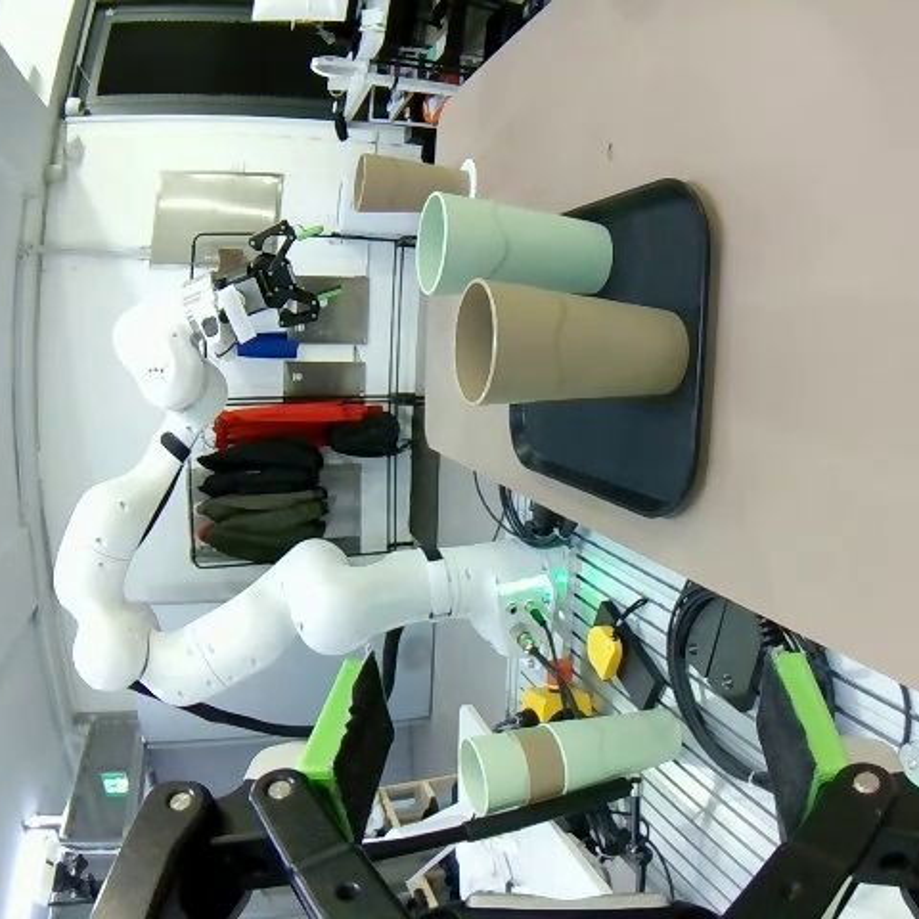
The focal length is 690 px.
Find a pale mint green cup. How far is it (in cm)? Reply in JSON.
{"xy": [471, 238], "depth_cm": 51.8}
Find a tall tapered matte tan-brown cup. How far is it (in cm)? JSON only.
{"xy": [527, 343], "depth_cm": 43.3}
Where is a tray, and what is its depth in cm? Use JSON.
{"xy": [630, 450], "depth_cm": 58.0}
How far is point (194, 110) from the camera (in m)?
3.56
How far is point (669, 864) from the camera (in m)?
0.79
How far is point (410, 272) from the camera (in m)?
4.26
